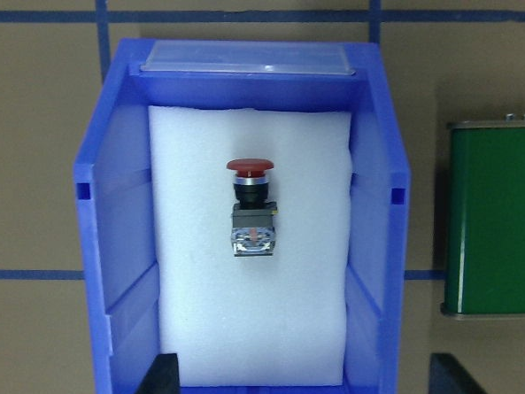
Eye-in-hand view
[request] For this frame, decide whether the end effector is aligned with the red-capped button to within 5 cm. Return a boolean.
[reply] False
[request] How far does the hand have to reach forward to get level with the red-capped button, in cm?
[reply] 17.8 cm
